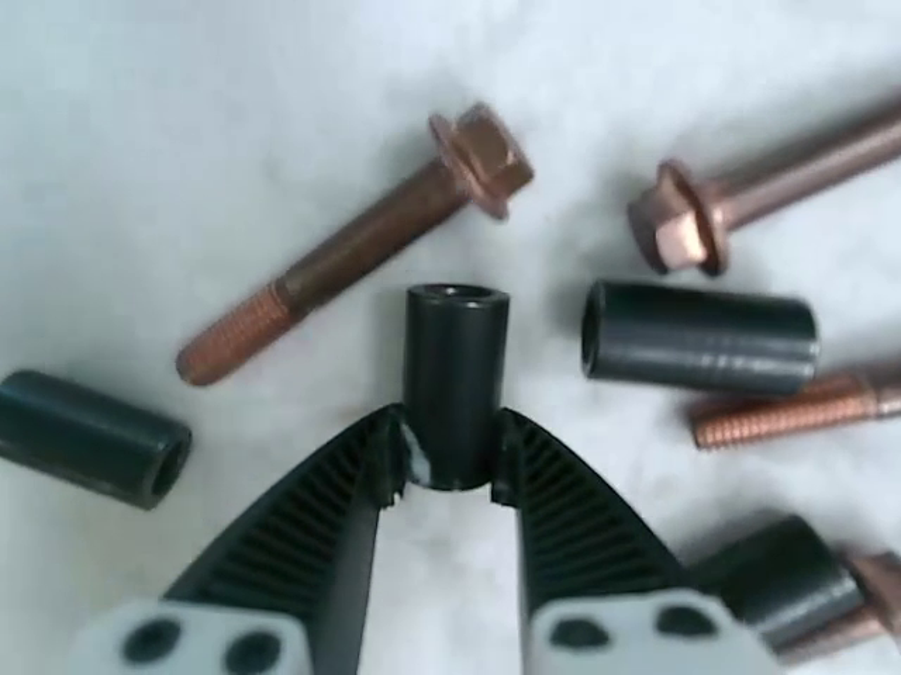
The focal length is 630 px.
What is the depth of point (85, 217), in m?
0.111
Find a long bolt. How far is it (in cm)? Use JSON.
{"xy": [760, 190], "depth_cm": 9.0}
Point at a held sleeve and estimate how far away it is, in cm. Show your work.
Position in the image: (454, 353)
Edges: (403, 384), (500, 389)
Size in the image = sqrt((500 - 403)^2 + (389 - 384)^2) = 97 px
Actual size: about 1.6 cm
Depth = focal length * actual size / size in the image = 630 * 1.6 / 97 = 10.4 cm
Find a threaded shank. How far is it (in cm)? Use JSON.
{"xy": [789, 408], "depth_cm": 10.5}
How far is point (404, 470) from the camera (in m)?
0.113
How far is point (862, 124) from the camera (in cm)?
8.9
